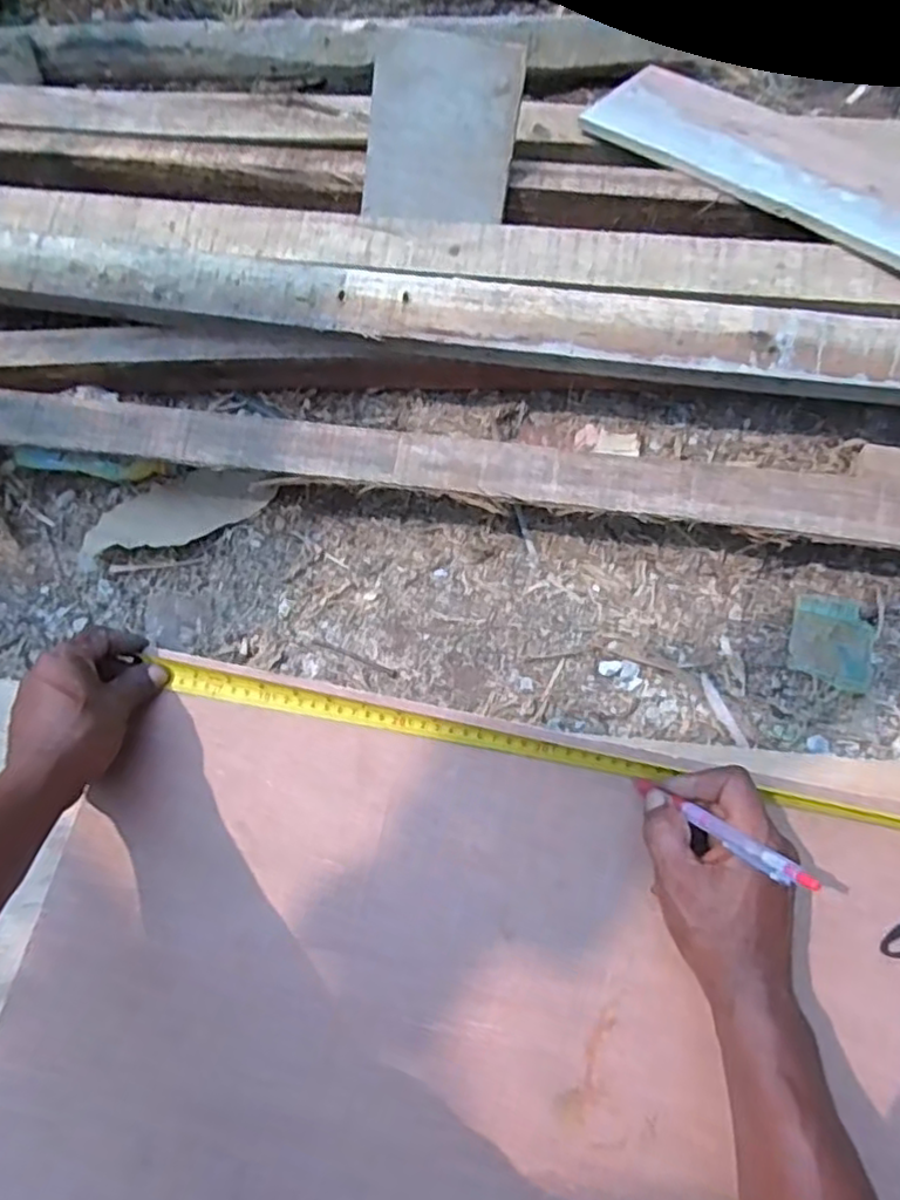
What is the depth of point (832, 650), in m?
0.567
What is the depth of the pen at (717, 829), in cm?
41.7
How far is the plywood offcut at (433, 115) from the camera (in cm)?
68.1
